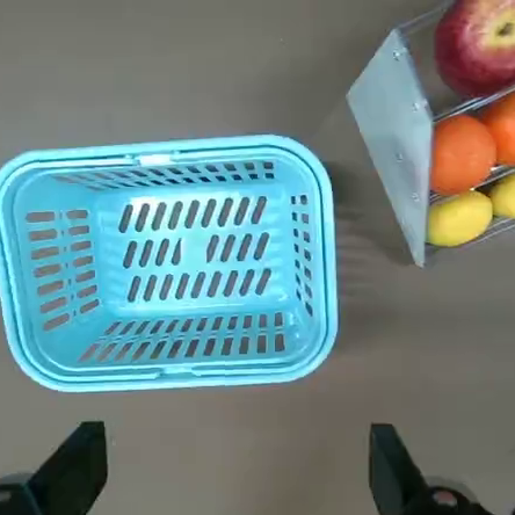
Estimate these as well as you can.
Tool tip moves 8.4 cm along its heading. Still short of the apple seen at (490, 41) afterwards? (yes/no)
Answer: Yes.
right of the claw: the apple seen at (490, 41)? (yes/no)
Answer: Yes.
